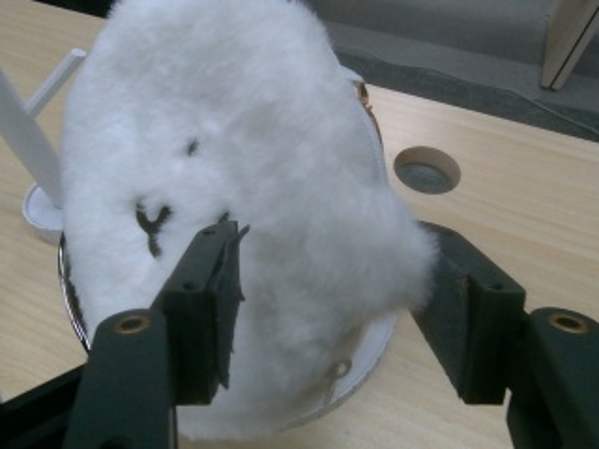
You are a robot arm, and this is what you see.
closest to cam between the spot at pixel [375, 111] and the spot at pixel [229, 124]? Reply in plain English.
Going with the spot at pixel [229, 124].

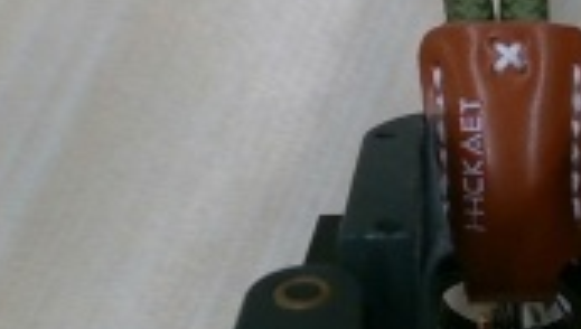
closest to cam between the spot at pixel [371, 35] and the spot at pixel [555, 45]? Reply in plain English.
Going with the spot at pixel [555, 45].

